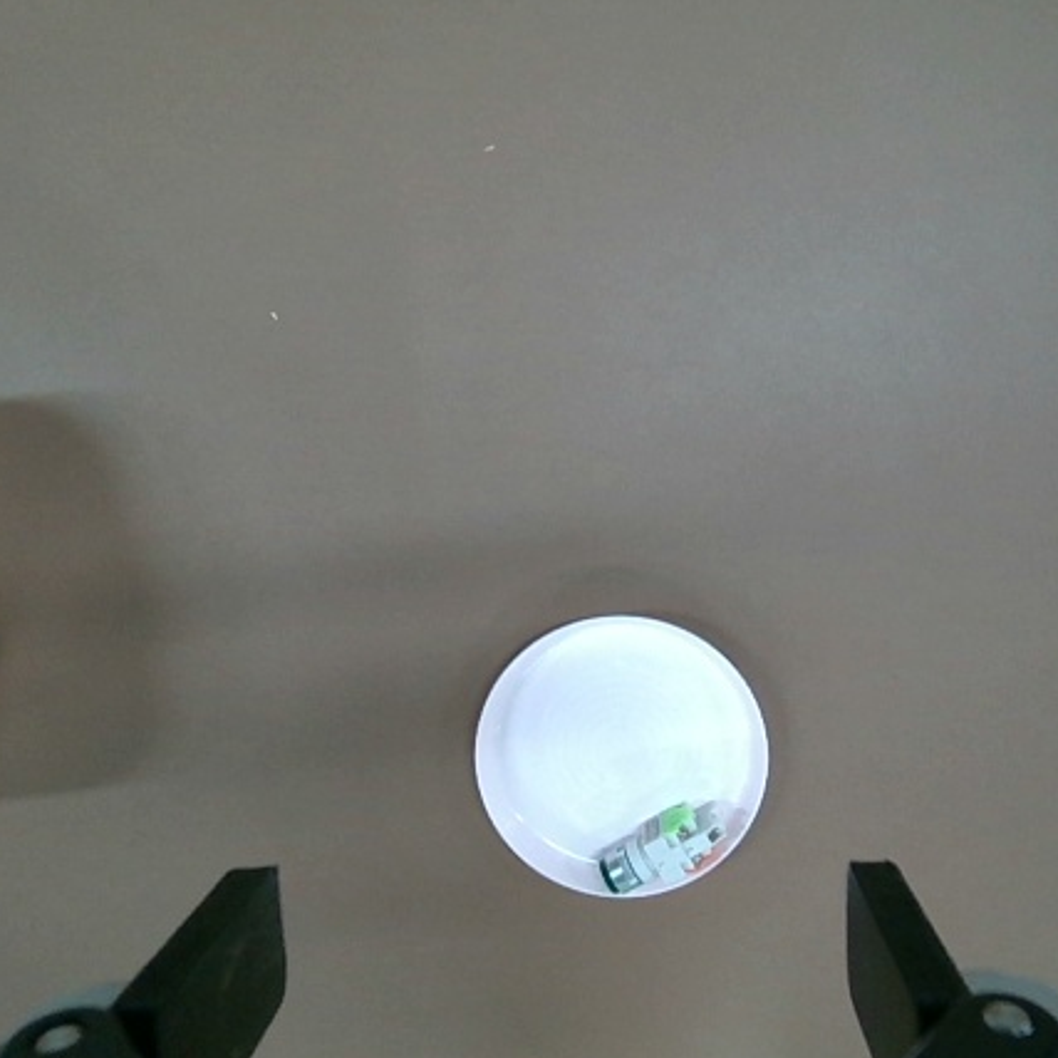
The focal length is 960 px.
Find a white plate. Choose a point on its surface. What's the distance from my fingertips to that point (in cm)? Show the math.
Where the fingertips would meet: at (564, 883), depth ≈ 16.4 cm
White plate: at (618, 722), depth ≈ 61.2 cm
Forward = object depth - fingertip depth = 61.2 - 16.4 = 44.8 cm
Right of the fingertips ≈ 0.5 cm
Down from the fingertips ≈ 6.0 cm
Distance = √(forward² + right² + down²) = √(44.8² + 0.5² + 6.0²) = 45.2 cm
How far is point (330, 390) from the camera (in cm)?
59.5
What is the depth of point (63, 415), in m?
0.60
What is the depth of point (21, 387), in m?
0.60
